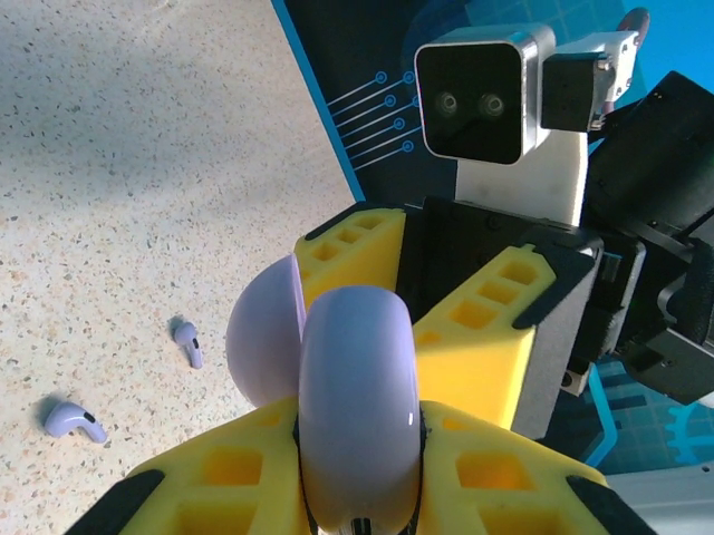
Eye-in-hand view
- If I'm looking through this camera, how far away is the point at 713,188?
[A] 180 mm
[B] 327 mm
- A
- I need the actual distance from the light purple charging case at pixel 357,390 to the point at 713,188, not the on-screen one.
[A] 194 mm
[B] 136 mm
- A
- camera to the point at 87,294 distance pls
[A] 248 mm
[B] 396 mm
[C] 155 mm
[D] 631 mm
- A
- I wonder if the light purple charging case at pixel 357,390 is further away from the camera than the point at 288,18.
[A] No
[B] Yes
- A
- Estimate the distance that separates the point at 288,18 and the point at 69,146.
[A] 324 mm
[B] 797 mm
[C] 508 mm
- C
